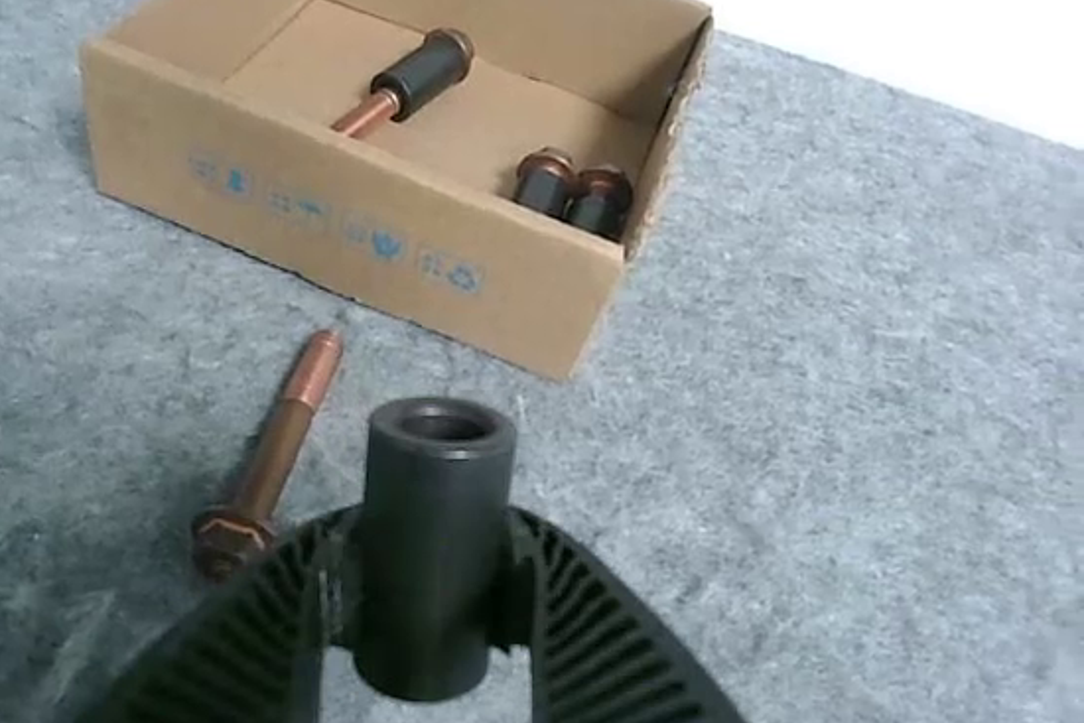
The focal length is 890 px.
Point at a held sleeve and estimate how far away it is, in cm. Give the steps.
Position in the image: (436, 519)
Endpoints: (404, 701), (447, 398)
Apparent span = √((447 − 404)² + (701 − 398)²) = 306 px
Actual span ≈ 4.1 cm
Distance from the camera = focal length × actual span ÷ apparent span = 890 × 4.1 ÷ 306 = 11.9 cm
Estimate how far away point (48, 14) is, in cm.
31.8
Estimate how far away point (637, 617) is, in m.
0.101
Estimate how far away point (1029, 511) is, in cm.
26.1
